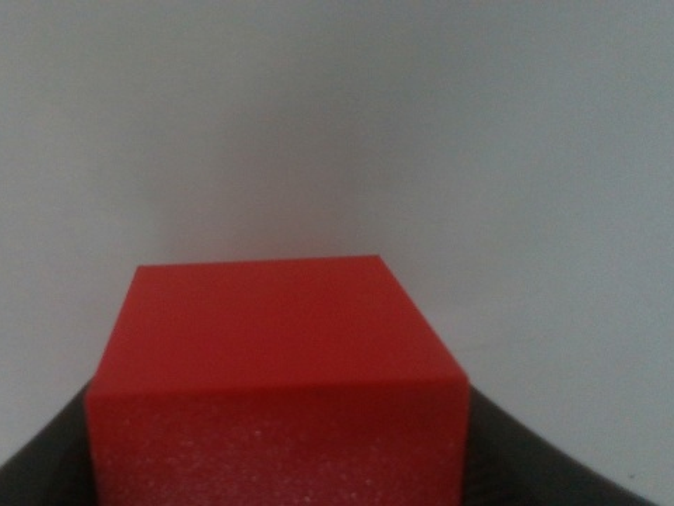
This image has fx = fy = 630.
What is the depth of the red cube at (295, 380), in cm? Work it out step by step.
Real size ≈ 5.0 cm
Endpoints: (93, 380), (466, 380)
Size in pixels = 466 - 93 = 373 px
Distance from the camera = focal length · real size / size in pixels = 630 · 5.0 / 373 = 8.4 cm
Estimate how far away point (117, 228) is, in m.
0.138
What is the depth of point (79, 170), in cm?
13.4
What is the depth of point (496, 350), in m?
0.154
